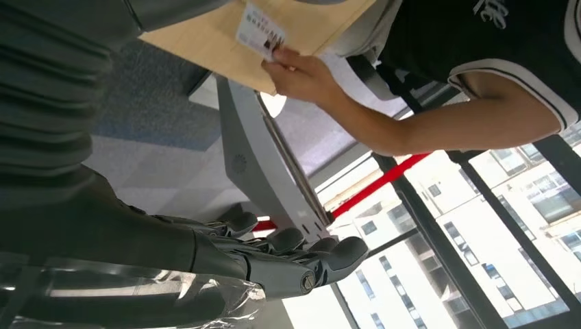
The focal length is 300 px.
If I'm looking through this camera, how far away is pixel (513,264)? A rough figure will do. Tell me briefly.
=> That's 278 cm.
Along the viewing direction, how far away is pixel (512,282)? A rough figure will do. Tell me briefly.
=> 277 cm or so.
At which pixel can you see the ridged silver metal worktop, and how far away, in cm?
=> I don't see the ridged silver metal worktop anywhere in the frame.
